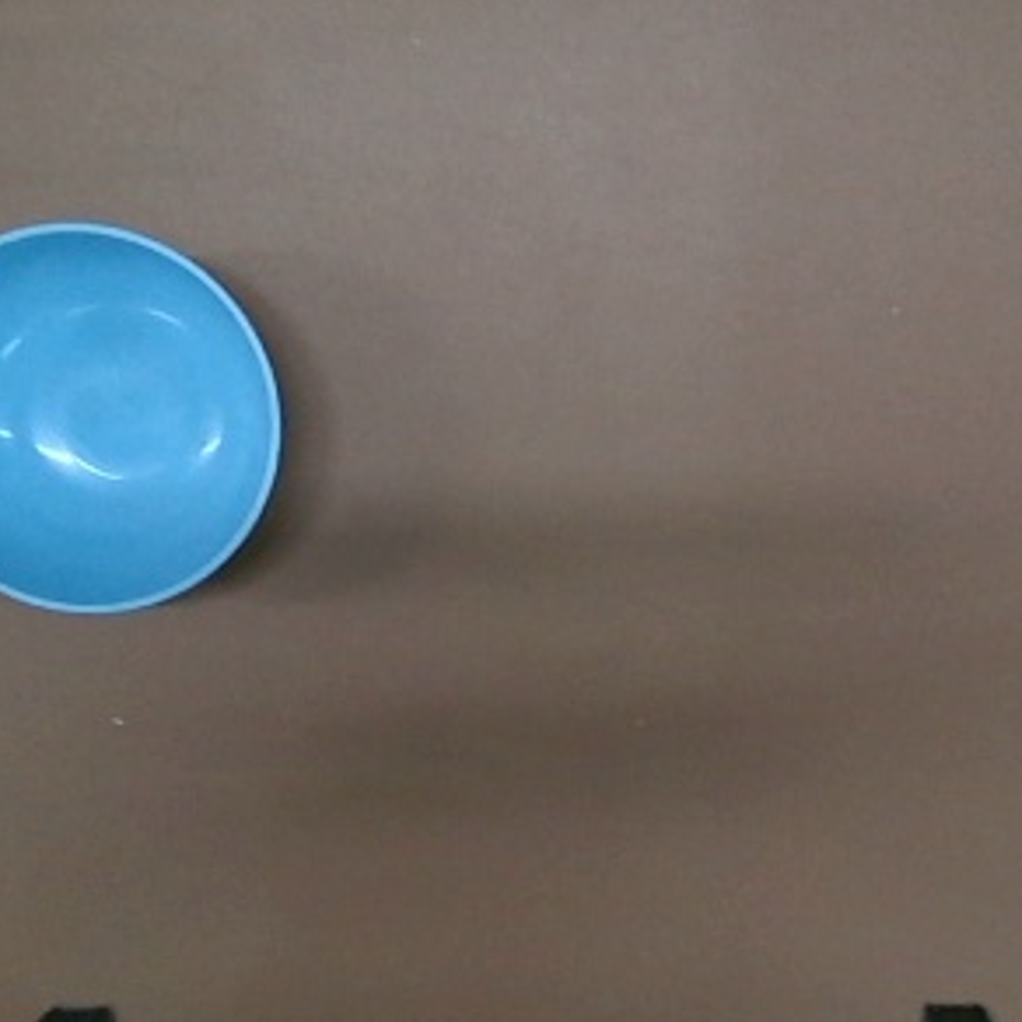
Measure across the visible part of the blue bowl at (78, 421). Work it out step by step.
Actual size ≈ 13.5 cm
Edges: (80, 225), (80, 614)
Apparent size = 614 − 225 = 389 px
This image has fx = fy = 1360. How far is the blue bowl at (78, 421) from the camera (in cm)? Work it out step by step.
Distance from the camera = focal length × actual size ÷ apparent size = 1360 × 13.5 ÷ 389 = 47.2 cm
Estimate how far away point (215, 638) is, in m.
0.534
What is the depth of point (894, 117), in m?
0.516
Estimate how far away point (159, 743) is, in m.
0.539
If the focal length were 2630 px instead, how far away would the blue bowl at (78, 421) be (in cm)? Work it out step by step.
Distance from the camera = focal length × actual size ÷ apparent size = 2630 × 13.5 ÷ 389 = 91.3 cm
